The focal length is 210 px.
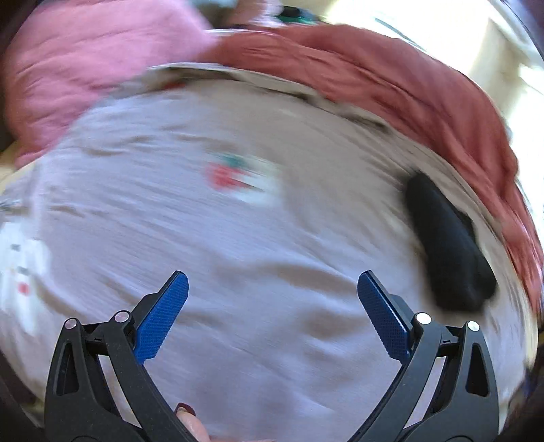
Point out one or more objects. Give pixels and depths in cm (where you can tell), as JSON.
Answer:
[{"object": "pink cloth", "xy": [85, 68]}, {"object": "pale lilac garment", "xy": [238, 245], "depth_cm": 18.5}, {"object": "rust-red cloth", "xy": [391, 78], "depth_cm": 43.8}]

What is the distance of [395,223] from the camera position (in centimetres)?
27.0

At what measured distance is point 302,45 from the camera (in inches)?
19.94

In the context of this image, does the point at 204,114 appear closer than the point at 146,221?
No

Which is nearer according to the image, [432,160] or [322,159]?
[322,159]

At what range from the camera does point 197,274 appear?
154 millimetres

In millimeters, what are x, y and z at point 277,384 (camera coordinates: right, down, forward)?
(4, 117, 112)

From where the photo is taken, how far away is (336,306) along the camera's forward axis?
0.534ft

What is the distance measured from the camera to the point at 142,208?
0.179 m

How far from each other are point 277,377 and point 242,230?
0.438 feet

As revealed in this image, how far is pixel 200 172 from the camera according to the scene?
0.769ft

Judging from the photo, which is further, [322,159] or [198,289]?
[322,159]

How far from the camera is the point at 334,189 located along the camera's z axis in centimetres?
27.7

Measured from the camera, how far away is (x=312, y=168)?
0.966ft

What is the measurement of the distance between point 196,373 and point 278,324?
0.073 metres

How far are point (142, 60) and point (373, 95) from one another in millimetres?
621

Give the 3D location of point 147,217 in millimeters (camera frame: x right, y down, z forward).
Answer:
(-118, 0, 175)

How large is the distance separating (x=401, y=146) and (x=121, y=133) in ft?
2.082
